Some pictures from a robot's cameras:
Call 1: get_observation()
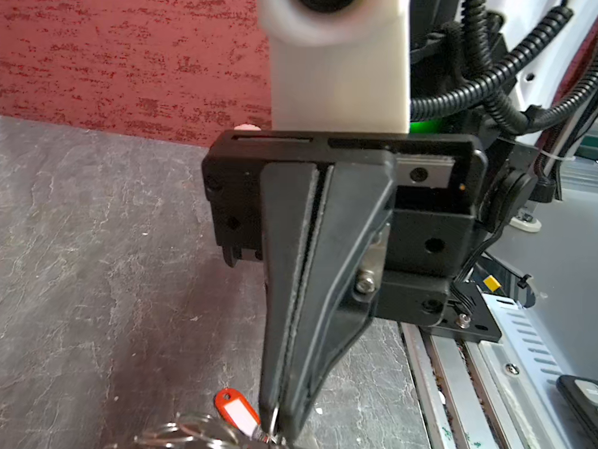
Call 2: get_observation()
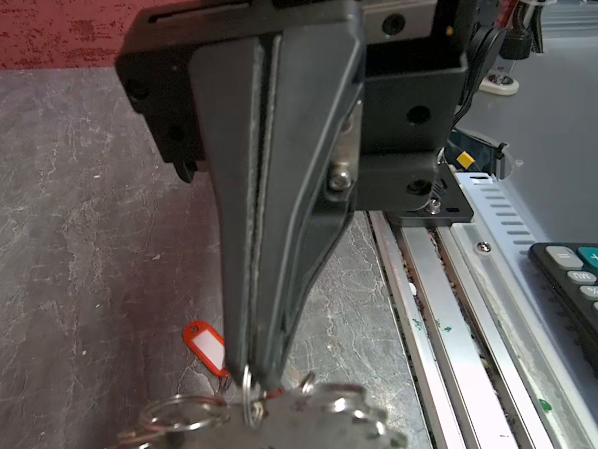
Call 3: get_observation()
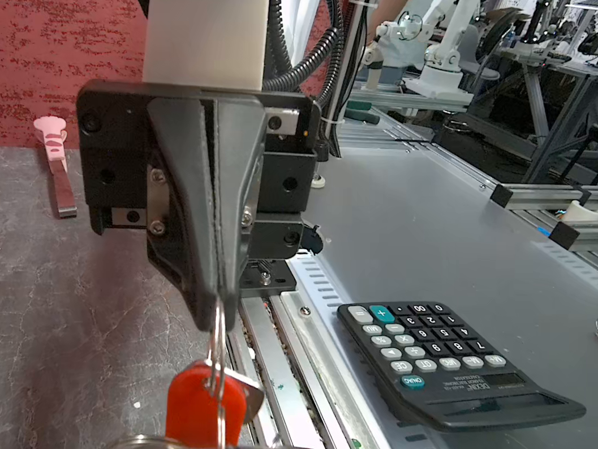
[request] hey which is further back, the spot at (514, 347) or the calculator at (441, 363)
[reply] the spot at (514, 347)
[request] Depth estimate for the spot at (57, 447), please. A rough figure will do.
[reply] 208 mm
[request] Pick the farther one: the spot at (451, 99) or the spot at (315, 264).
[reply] the spot at (451, 99)
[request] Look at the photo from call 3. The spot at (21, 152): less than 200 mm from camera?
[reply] no
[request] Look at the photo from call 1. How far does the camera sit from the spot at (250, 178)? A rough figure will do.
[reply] 148 mm
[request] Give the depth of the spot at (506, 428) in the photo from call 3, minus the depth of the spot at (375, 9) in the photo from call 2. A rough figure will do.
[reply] 156 mm
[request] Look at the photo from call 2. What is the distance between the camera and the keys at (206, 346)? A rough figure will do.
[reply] 254 mm
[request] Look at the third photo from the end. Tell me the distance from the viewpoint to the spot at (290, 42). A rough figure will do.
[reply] 114 mm
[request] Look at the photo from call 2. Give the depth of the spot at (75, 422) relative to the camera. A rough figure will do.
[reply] 207 mm
